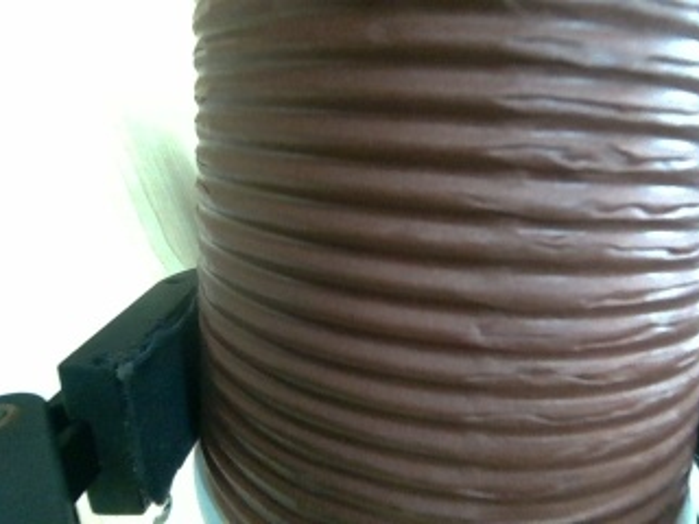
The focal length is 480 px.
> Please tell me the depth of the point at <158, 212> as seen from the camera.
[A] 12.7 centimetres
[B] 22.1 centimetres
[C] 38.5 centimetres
B
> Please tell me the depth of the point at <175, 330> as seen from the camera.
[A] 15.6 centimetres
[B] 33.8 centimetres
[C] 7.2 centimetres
C
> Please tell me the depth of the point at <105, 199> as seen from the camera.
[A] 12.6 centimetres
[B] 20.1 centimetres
B
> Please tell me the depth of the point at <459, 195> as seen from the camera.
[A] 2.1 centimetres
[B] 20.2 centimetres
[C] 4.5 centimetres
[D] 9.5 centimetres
C
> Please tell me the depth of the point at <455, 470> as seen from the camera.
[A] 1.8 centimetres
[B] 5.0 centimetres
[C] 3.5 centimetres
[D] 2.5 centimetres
B
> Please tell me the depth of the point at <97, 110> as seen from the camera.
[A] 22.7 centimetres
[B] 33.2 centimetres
A
